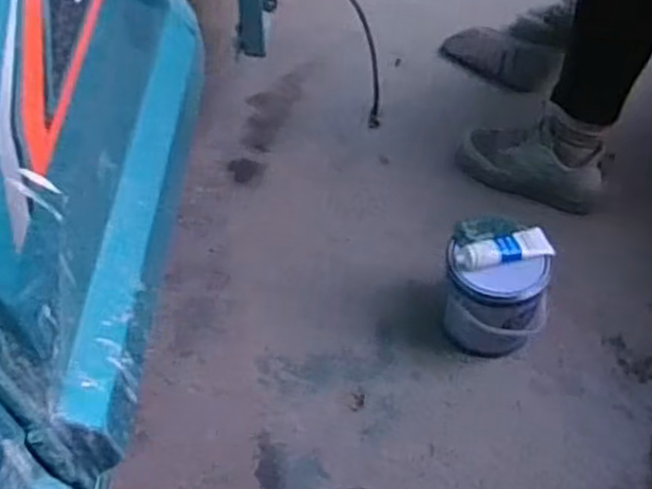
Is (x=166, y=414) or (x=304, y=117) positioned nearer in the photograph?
(x=166, y=414)

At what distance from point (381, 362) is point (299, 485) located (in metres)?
0.245

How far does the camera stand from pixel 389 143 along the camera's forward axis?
1550 mm

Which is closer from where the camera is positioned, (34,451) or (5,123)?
(5,123)

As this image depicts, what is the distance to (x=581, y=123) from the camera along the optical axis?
1.338 metres

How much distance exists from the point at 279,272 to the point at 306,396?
26.0 centimetres

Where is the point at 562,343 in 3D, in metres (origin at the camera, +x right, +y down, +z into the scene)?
(0.391, 0.164, 1.220)

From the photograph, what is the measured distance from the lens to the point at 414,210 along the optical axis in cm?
145.5

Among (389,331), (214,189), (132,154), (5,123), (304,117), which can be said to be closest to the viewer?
(5,123)

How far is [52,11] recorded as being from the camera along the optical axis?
2.150 feet

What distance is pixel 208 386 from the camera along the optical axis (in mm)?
1215

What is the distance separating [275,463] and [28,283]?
2.065 feet

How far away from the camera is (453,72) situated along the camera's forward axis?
68.03 inches

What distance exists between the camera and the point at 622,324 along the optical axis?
1.241 m

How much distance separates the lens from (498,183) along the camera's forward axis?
4.652ft

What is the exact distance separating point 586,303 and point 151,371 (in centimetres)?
74.3

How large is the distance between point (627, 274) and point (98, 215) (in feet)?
3.096

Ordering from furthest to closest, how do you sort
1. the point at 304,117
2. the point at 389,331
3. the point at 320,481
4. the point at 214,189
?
the point at 304,117, the point at 214,189, the point at 389,331, the point at 320,481

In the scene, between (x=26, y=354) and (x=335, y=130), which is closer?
(x=26, y=354)

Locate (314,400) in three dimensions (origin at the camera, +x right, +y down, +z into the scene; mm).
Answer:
(-18, 249, 1180)

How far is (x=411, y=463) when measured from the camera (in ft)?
3.587

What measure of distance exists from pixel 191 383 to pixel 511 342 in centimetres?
52.1

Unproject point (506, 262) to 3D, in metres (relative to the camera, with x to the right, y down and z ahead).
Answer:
(0.268, 0.028, 1.101)
